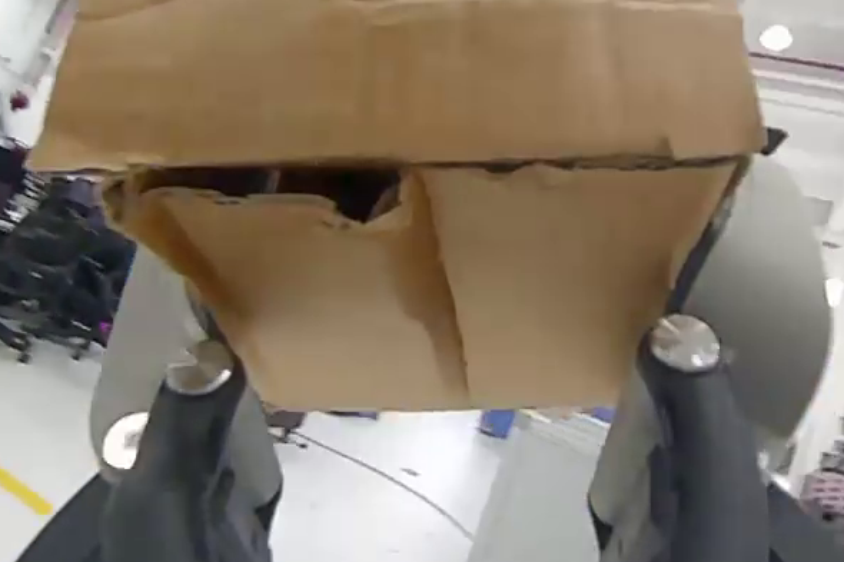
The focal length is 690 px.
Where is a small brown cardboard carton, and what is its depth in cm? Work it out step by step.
Location: (416, 83)
Opposite edges: (48, 116), (756, 101)
Apparent span = √((756 - 48)² + (116 - 101)²) = 708 px
True span ≈ 7.8 cm
Depth = focal length · true span / apparent span = 690 · 7.8 / 708 = 7.6 cm
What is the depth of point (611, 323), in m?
0.101
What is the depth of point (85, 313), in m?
4.530
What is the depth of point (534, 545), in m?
3.069
